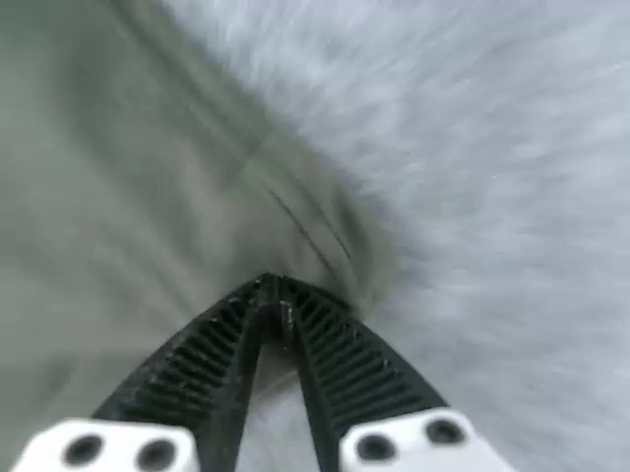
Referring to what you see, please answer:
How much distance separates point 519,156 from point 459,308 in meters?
0.056

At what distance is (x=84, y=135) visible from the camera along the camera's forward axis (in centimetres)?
12.9

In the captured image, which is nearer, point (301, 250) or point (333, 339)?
point (333, 339)

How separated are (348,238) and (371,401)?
0.204 feet

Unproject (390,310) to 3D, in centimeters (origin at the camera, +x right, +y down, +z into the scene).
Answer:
(2.8, 2.8, 15.4)

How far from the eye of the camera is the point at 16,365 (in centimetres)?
14.0

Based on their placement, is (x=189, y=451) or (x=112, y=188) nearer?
(x=189, y=451)

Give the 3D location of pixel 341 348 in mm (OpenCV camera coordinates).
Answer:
(7, 27, 103)

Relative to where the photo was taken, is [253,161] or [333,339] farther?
[253,161]

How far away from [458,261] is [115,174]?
114 millimetres

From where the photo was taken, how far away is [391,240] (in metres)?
0.151

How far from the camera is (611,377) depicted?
0.168 metres

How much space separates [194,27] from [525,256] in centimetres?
13.3

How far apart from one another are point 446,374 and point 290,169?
0.301 feet

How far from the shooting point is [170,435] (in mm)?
74

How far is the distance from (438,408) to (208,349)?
0.164 feet

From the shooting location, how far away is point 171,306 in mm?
140

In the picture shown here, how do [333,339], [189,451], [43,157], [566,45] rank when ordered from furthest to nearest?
[566,45]
[43,157]
[333,339]
[189,451]

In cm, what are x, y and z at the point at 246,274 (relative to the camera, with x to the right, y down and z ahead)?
(-2.0, 1.4, 13.9)

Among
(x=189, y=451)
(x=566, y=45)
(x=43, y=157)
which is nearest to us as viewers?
(x=189, y=451)

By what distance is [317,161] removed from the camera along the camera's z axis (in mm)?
143

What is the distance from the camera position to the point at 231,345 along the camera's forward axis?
103mm

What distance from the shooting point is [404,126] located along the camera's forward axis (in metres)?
0.147
